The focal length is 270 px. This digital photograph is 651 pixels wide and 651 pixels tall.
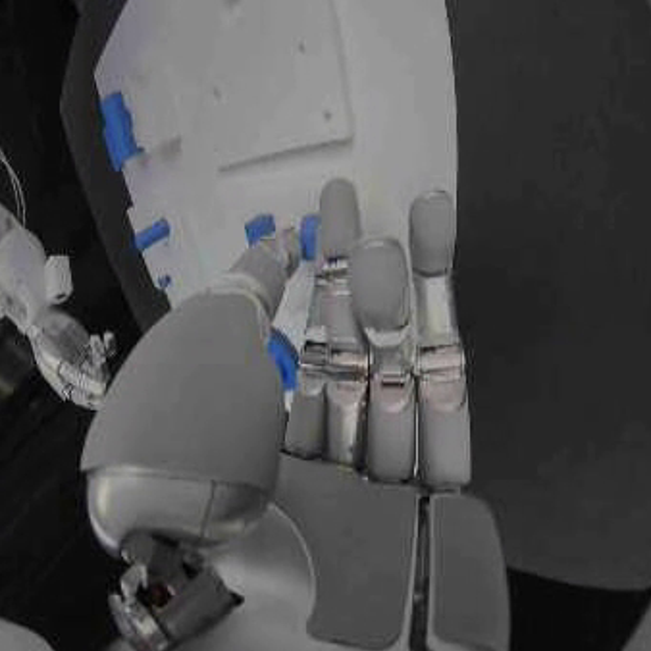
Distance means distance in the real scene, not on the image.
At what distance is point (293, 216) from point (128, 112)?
21.3cm

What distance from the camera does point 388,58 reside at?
0.091m

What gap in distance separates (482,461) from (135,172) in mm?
438

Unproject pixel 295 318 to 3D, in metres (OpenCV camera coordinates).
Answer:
(-0.024, -0.004, 0.209)

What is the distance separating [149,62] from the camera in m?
0.143

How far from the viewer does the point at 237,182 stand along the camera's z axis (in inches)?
6.63

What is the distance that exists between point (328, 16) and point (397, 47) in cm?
3.3

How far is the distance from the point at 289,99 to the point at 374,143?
0.047 metres

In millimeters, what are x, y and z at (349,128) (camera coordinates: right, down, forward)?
(14, -74, 111)

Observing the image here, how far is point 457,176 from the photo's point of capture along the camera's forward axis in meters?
0.107

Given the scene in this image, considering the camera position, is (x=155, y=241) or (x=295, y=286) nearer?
(x=295, y=286)

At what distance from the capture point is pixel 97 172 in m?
0.342

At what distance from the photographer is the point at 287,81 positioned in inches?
4.32

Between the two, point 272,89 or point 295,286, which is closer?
point 272,89

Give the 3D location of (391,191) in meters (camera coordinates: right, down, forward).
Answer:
(0.034, -0.052, 0.123)

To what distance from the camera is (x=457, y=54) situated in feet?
0.260

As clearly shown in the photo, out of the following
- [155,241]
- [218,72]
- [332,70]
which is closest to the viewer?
[332,70]

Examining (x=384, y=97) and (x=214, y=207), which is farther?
(x=214, y=207)

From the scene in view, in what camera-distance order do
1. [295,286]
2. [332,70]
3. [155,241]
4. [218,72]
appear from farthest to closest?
[155,241], [295,286], [218,72], [332,70]

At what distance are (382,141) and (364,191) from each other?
23 millimetres

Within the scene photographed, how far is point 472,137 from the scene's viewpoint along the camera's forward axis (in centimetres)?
9.4

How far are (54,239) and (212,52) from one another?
0.954m

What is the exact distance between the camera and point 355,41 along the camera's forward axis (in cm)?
9.2
